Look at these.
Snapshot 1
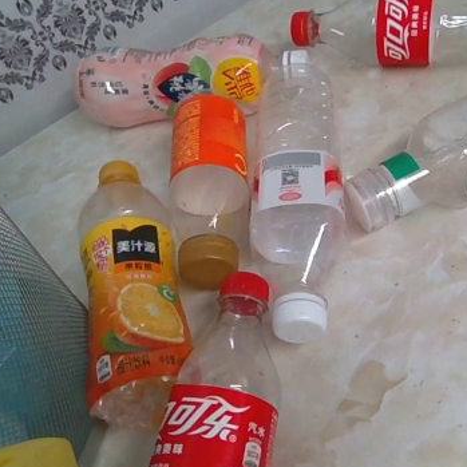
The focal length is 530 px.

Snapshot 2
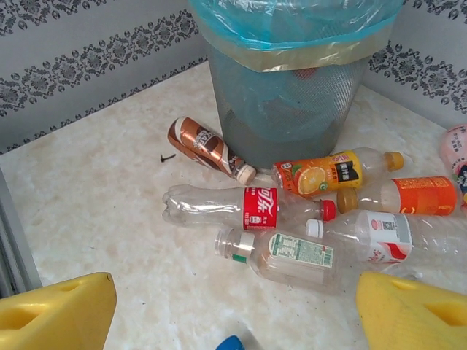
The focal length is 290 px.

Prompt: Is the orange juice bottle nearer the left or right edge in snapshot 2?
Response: right

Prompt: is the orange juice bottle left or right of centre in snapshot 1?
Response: left

